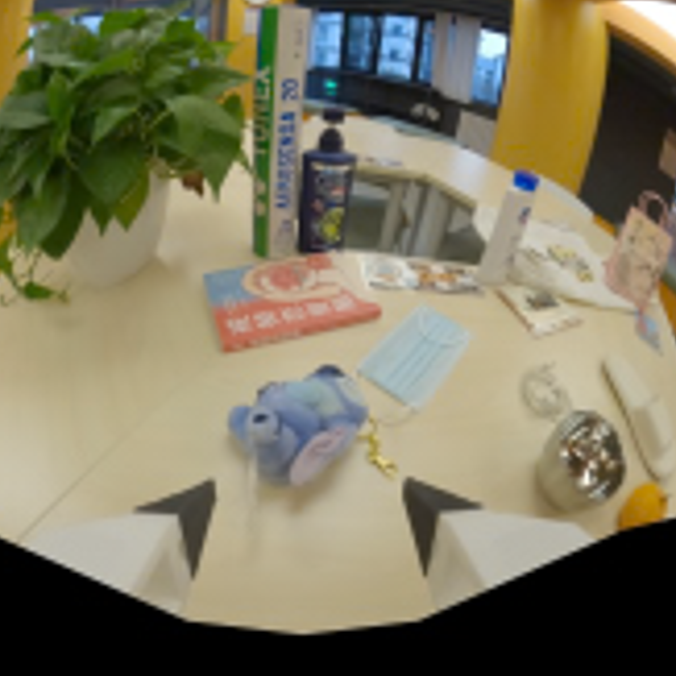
- how far away is the shiny metal bowl @ (582, 458) from the camera in this shot
A rough figure will do.
- 27 cm
- Please determine whether the point at (391, 474) is closer to the camera than the dark bottle @ (329, 192). Write 1 for yes and 0 for no.
- 1
- Taking 20 cm as the threshold, is the Stitch plush toy @ (300, 425) beyond it from the camera? Write 1 for yes and 0 for no.
- 1
